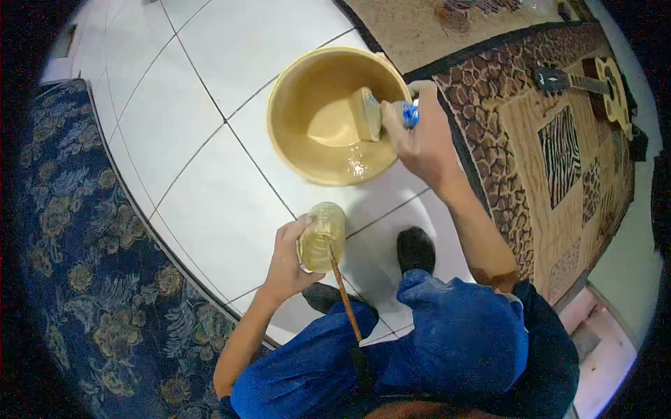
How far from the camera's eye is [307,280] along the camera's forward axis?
1.159 feet

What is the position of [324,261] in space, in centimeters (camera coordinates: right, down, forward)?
(-4.3, 11.4, 42.4)

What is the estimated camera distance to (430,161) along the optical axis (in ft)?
0.752

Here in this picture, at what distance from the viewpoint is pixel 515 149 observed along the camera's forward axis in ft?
1.473

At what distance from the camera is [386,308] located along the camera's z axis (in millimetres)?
606

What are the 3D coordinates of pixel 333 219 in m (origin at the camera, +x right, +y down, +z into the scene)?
(-0.022, 0.026, 0.392)

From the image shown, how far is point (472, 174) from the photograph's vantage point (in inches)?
18.30

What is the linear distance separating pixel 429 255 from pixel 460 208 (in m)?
0.282

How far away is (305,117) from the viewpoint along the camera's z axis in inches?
15.84

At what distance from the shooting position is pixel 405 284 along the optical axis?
0.455 meters

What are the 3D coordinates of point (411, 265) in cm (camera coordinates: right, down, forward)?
(16.3, 14.6, 49.6)

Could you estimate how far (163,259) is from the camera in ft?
1.646

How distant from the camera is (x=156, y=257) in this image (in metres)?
0.480
